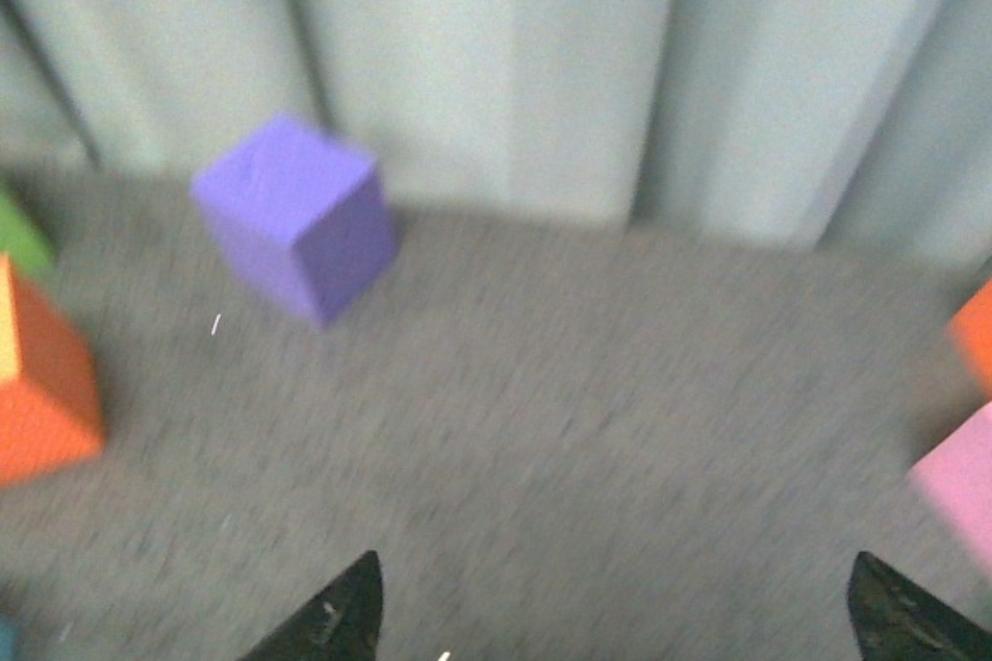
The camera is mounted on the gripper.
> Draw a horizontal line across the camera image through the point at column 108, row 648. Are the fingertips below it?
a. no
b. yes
a
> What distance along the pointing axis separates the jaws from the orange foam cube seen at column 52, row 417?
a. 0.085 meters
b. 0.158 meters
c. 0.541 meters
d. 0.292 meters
b
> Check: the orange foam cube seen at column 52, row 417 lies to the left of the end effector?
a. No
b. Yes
b
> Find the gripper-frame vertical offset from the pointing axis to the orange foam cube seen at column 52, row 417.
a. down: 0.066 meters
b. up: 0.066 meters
a
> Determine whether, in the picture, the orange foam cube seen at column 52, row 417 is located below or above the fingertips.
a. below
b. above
b
